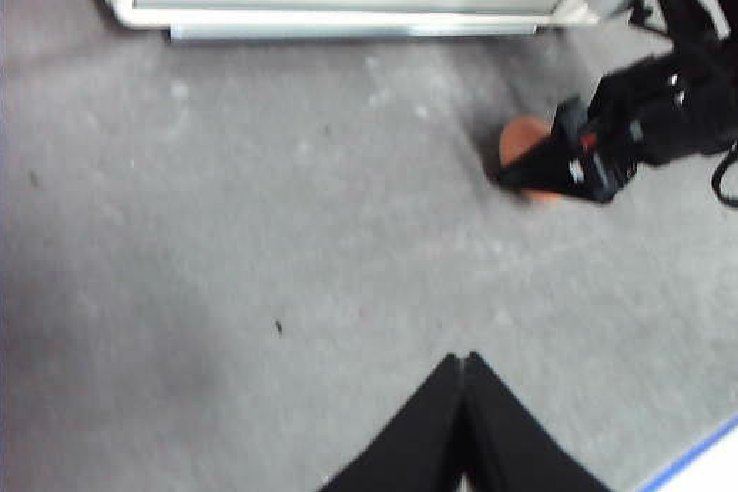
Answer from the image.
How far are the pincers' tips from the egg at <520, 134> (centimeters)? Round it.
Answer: 33 centimeters.
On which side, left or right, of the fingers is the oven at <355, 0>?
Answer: The oven at <355, 0>? left.
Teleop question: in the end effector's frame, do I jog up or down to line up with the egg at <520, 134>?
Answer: It's down in the gripper's frame.
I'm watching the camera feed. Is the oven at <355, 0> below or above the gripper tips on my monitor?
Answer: In the picture, the oven at <355, 0> is above the gripper tips.
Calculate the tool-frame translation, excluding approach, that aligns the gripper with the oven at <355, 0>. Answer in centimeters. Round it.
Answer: Go 6 centimeters left and 6 centimeters up.
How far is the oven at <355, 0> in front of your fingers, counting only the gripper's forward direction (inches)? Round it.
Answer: Around 12 inches forward.
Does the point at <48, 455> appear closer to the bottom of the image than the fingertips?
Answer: Yes.
